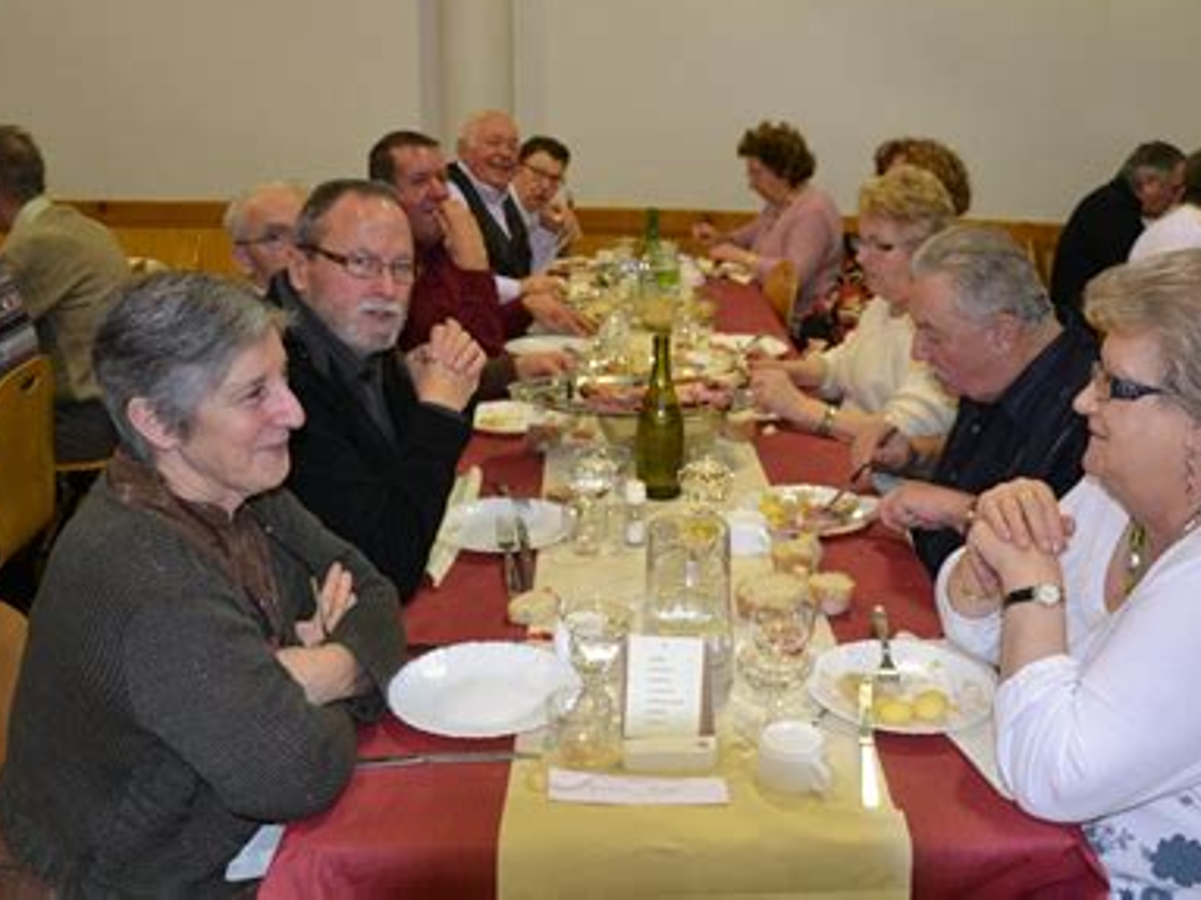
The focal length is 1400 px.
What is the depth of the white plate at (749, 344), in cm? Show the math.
Opposite edges: (710, 340), (789, 347)
True size ~ 24.8 cm
Size in pixels = sqrt((789 - 710)**2 + (347 - 340)**2) = 79 px
Distance from the camera = focal length * true size / size in pixels = 1400 * 24.8 / 79 = 439.5 cm
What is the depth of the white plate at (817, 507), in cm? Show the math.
Opposite edges: (757, 499), (873, 522)
True size ~ 22.6 cm
Size in pixels = sqrt((873 - 757)**2 + (522 - 499)**2) = 118 px
Distance from the camera = focal length * true size / size in pixels = 1400 * 22.6 / 118 = 268.1 cm
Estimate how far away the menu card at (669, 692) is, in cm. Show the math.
Opposite edges: (664, 635), (664, 736)
True size ~ 12.2 cm
Size in pixels = 736 - 635 = 101 px
Distance from the camera = focal length * true size / size in pixels = 1400 * 12.2 / 101 = 169.1 cm
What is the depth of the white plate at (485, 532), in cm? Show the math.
Opposite edges: (442, 526), (569, 526)
True size ~ 22.5 cm
Size in pixels = 569 - 442 = 127 px
Distance from the camera = focal length * true size / size in pixels = 1400 * 22.5 / 127 = 248.0 cm
